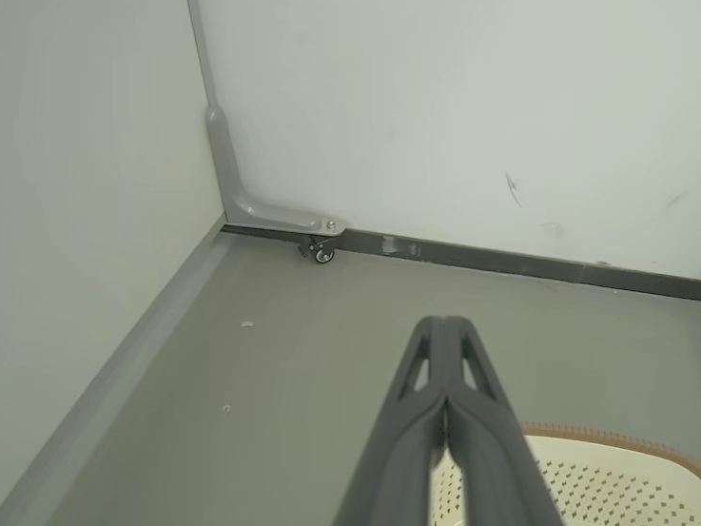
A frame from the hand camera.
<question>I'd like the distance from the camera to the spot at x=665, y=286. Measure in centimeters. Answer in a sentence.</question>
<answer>Seen from the camera, the spot at x=665, y=286 lies at a depth of 77.7 cm.</answer>
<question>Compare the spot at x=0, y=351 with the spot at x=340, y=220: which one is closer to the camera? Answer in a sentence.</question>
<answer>Between the spot at x=0, y=351 and the spot at x=340, y=220, the one more in the foreground is the spot at x=0, y=351.</answer>
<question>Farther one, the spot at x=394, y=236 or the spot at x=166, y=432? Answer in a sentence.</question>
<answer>Of the spot at x=394, y=236 and the spot at x=166, y=432, the one sitting further away is the spot at x=394, y=236.</answer>
